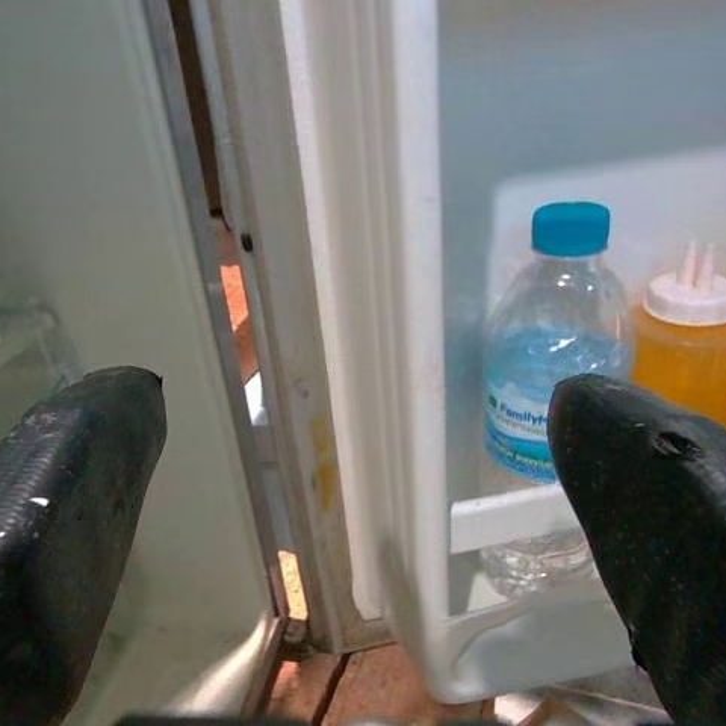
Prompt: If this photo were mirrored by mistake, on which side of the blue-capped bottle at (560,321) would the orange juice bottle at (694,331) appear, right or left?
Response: left

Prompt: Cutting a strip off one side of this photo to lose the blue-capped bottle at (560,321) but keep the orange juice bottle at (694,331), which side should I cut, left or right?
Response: left

